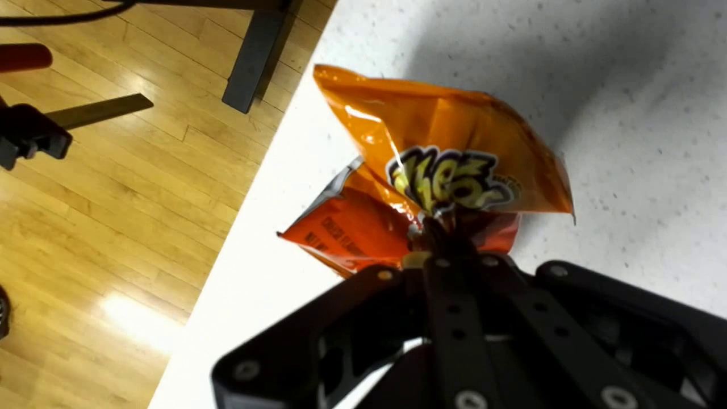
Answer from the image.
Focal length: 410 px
Of pixel column 122, row 240 and pixel column 77, row 68, the one with the larger depth is pixel column 122, row 240.
Measured from the camera, pixel column 9, row 177 sits behind pixel column 552, row 274 by 1.24 metres.
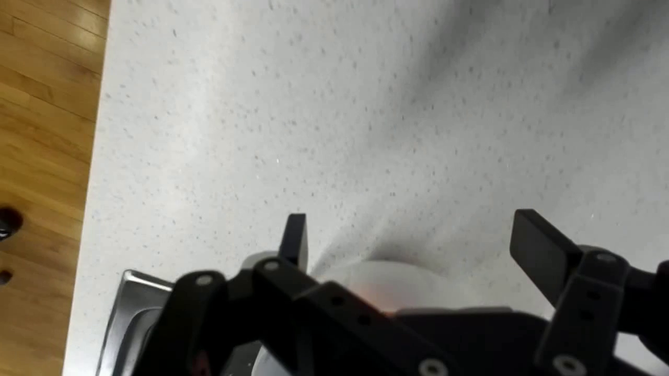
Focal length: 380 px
Of pixel column 334, row 98 and pixel column 394, row 218, the one with the larger depth is pixel column 394, row 218.
Measured from the camera, pixel column 58, row 290 sits behind pixel column 16, row 77 by 0.55 metres.
